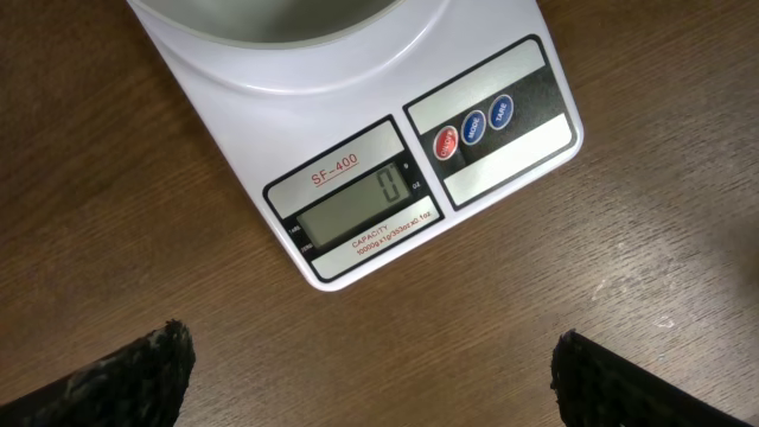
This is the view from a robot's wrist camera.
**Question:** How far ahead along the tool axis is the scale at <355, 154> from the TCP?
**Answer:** 97 mm

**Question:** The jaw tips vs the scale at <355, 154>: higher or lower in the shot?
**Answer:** lower

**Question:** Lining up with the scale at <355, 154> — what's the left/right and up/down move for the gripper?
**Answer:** 11 mm left; 20 mm up

